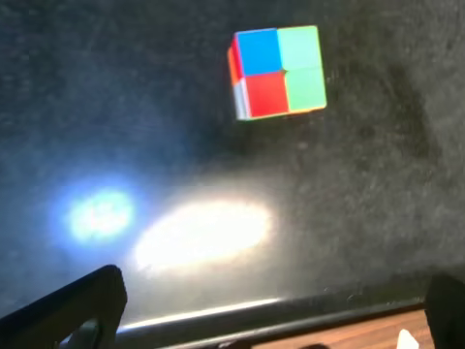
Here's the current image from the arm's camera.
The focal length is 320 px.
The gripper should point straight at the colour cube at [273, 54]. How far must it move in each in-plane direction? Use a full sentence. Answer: Relative to where the gripper currently aims, the colour cube at [273, 54] lies 0.1 inches to the left and 1.9 inches up.
